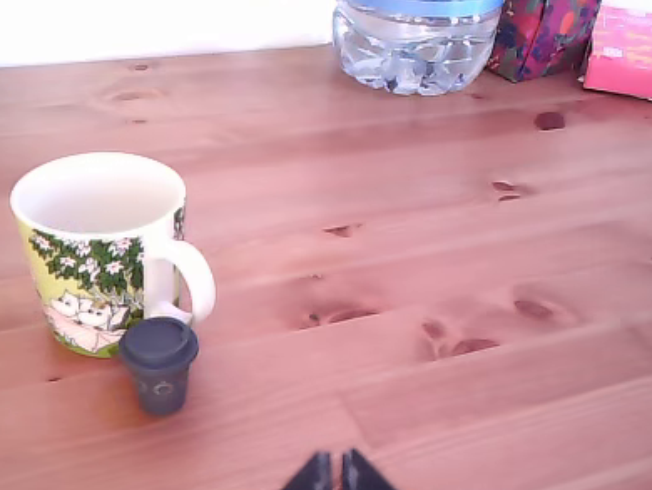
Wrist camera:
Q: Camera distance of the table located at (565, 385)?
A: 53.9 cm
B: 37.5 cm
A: B
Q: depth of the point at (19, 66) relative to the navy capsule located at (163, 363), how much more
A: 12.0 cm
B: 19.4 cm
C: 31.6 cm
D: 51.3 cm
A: C
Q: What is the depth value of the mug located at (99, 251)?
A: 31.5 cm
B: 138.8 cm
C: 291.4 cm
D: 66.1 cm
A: A
